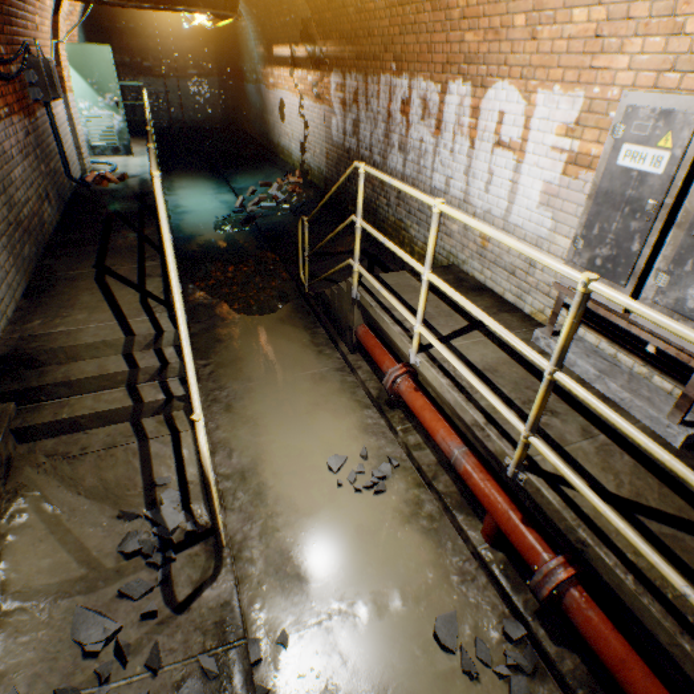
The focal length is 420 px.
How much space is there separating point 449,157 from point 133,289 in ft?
12.3

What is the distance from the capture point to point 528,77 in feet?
11.8

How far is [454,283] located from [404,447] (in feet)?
6.35

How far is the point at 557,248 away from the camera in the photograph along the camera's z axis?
3734 millimetres

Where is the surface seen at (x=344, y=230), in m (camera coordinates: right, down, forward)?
(-0.05, -2.11, 7.64)

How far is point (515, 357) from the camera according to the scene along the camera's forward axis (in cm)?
358

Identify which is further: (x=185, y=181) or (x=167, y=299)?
(x=185, y=181)

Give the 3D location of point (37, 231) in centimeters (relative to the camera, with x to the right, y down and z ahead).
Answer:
(-360, -134, 485)

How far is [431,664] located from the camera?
2.59 metres

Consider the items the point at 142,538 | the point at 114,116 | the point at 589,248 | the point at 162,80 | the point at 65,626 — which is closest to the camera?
the point at 65,626

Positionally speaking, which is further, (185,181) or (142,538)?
(185,181)

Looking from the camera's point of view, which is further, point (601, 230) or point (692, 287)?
point (601, 230)

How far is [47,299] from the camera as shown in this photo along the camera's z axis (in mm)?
4033

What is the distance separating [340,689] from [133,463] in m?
2.06

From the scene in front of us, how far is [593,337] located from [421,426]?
1638 mm

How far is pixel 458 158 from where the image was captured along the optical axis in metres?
4.72

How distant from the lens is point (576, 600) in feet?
7.98

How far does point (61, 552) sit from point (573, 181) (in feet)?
15.0

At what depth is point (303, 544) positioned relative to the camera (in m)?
3.17

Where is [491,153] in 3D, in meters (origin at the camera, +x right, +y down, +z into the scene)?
(1.44, -1.94, 4.24)

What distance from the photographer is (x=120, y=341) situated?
141 inches

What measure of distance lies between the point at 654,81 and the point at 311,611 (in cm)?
407

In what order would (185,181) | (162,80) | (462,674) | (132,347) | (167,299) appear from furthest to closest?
(162,80)
(185,181)
(167,299)
(132,347)
(462,674)
